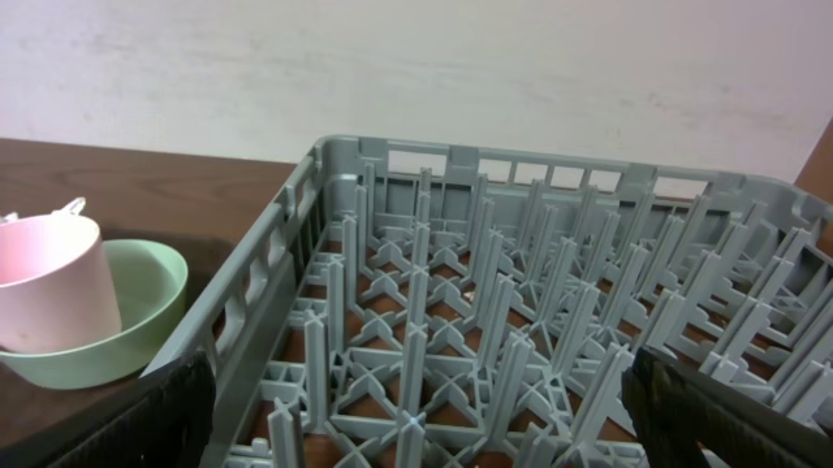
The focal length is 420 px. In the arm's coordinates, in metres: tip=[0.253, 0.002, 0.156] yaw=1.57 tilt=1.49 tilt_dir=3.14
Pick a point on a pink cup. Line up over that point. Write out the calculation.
Pink cup: pixel (59, 307)
Spot straight below the gripper: below the image
Error right in the image: about -0.197 m
Error up in the image: about 0.120 m
Image right, in the arm's axes = (cos(yaw), sin(yaw)) = (cos(1.57), sin(1.57)) = (0.001, 1.000)
Image up, in the arm's axes = (-sin(yaw), cos(yaw)) = (-1.000, 0.001)
Move = error right * image right + error up * image up = -0.197 * (0.001, 1.000) + 0.120 * (-1.000, 0.001) = (-0.120, -0.197) m
New position = tip + move = (0.253, 0.002) + (-0.120, -0.197) = (0.133, -0.195) m
Distance to move = sqrt((-0.120)^2 + (-0.197)^2) = 0.231 m
Lined up before moving (within 0.02 m)? 0.231 >= 0.02, so no
